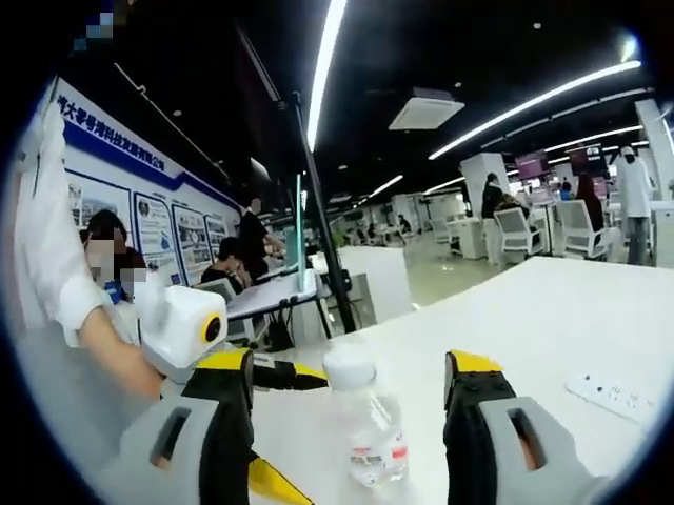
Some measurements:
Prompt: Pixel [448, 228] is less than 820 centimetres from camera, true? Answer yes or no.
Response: Yes

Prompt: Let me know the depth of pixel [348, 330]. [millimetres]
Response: 636

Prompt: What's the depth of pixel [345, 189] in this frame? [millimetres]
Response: 4717

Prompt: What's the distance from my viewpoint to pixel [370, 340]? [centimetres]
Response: 49.0

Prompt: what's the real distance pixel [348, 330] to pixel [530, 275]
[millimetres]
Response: 631

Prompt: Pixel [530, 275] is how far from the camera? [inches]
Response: 21.5

